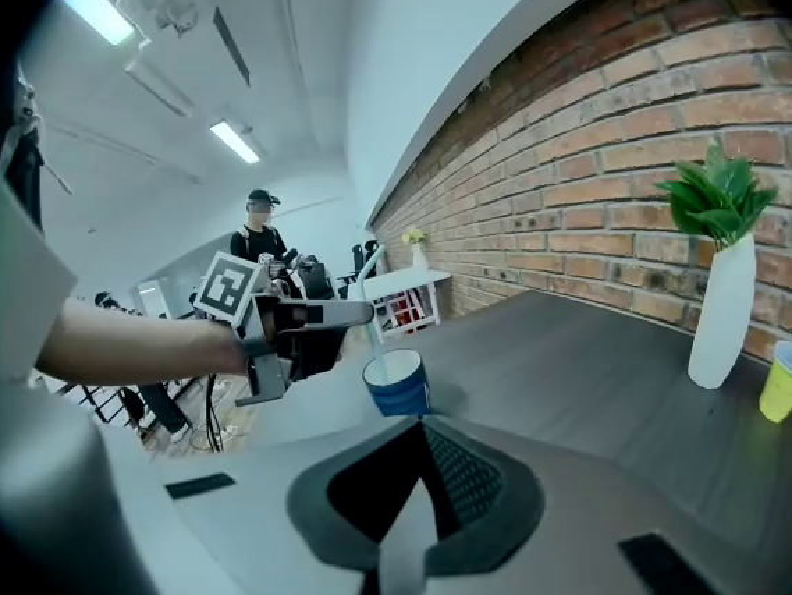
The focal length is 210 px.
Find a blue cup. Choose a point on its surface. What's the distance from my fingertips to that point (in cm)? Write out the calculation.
Where the fingertips would meet: pixel (409, 411), depth ≈ 10.7 cm
Blue cup: pixel (396, 376), depth ≈ 23.7 cm
Forward = object depth − fingertip depth = 23.7 − 10.7 = 13.0 cm
Right of the fingertips ≈ -2.3 cm
Down from the fingertips ≈ 2.2 cm
Distance = √(forward² + right² + down²) = √(13.0² + (-2.3)² + 2.2²) = 13.4 cm
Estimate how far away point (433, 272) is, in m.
1.368
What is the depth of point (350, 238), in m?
3.899
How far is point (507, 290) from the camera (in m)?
0.784
